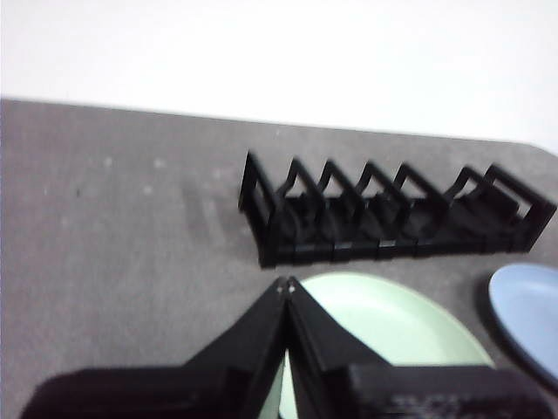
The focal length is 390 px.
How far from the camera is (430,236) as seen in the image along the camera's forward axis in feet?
1.616

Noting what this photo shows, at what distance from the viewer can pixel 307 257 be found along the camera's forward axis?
43.4cm

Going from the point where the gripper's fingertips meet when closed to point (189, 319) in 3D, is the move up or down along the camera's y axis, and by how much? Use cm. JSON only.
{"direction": "down", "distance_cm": 6.7}

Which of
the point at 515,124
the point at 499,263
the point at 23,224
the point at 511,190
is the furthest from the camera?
the point at 515,124

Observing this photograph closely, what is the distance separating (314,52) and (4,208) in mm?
552

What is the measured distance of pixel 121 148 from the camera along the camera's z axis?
56.8 centimetres

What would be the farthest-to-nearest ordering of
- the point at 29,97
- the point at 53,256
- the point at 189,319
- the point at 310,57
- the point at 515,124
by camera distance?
1. the point at 515,124
2. the point at 310,57
3. the point at 29,97
4. the point at 53,256
5. the point at 189,319

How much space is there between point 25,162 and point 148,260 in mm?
233

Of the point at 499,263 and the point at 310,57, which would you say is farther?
the point at 310,57

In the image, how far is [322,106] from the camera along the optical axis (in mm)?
801

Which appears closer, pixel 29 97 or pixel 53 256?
pixel 53 256

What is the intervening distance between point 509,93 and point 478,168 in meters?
0.265

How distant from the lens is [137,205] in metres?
0.463

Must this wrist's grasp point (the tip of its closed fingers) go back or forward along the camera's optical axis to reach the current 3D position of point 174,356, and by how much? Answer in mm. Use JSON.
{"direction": "forward", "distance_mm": 176}

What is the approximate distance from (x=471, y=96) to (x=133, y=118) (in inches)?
28.45

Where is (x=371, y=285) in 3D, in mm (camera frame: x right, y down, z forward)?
(87, 77, 402)

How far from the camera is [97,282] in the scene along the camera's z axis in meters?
0.354

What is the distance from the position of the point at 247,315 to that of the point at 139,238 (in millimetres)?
344

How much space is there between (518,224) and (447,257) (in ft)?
0.425

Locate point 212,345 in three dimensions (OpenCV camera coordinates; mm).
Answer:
(-16, 30, 87)

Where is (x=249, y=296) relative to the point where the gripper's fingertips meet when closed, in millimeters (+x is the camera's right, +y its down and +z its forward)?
(-34, 56, 247)

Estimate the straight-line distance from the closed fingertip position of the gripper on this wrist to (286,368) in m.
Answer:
0.199

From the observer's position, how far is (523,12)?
0.817 metres

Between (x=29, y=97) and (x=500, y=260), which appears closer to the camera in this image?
(x=500, y=260)

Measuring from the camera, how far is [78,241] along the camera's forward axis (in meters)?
0.392

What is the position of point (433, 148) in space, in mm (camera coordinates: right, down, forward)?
(318, -132, 854)

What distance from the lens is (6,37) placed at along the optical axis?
0.577 metres
